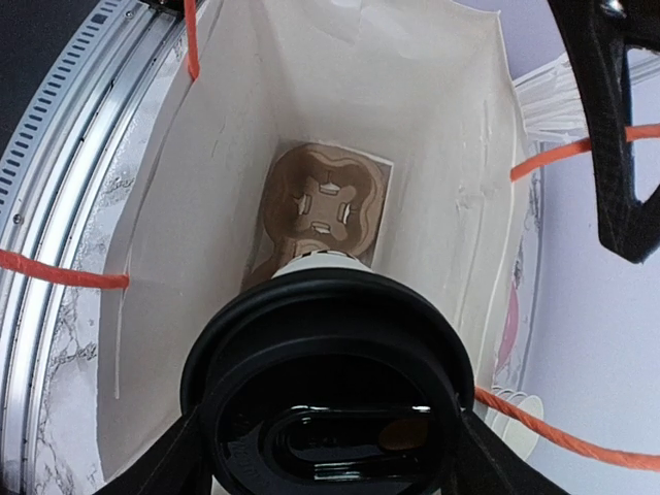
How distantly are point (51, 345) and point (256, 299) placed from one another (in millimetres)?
319

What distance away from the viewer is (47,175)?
285 mm

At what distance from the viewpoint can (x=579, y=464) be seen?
40.6 centimetres

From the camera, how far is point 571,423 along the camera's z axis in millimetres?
454

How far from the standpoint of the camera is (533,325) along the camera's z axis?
587 millimetres

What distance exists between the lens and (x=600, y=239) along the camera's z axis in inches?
3.08

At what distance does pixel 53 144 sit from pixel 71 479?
35.3 cm

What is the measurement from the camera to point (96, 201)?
30.6cm

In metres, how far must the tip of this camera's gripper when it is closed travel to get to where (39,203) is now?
0.353

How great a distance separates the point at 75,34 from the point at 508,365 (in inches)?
31.93

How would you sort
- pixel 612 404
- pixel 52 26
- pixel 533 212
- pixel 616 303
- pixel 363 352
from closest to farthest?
pixel 363 352 < pixel 52 26 < pixel 612 404 < pixel 616 303 < pixel 533 212

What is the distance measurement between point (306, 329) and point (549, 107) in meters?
0.460

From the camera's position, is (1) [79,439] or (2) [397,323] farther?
(1) [79,439]

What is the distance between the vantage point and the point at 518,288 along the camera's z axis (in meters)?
0.571

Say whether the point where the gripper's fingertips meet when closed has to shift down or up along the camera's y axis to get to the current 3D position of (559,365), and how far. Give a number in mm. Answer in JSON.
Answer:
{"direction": "down", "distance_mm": 167}

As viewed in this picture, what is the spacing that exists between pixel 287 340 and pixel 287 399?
1.7 centimetres

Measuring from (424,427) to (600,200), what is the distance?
7.8 cm

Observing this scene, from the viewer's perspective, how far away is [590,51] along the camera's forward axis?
59mm

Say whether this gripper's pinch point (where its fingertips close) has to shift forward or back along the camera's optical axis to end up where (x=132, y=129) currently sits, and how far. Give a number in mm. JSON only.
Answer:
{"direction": "forward", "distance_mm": 234}

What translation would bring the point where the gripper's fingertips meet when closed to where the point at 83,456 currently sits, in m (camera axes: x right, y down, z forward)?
(-0.246, 0.165, 0.170)

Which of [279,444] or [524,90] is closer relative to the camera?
[279,444]

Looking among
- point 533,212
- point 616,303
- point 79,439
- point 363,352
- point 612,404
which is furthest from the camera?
point 533,212

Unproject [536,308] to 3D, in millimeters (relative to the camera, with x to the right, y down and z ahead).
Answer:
(417, 123, 597)

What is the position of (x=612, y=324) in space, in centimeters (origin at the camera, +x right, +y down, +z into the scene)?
(49.7, 13.5, 45.7)

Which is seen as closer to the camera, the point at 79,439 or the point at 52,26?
the point at 79,439

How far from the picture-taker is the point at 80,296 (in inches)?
11.41

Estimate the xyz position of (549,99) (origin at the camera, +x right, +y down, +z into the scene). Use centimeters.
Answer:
(29.1, -18.7, 36.5)
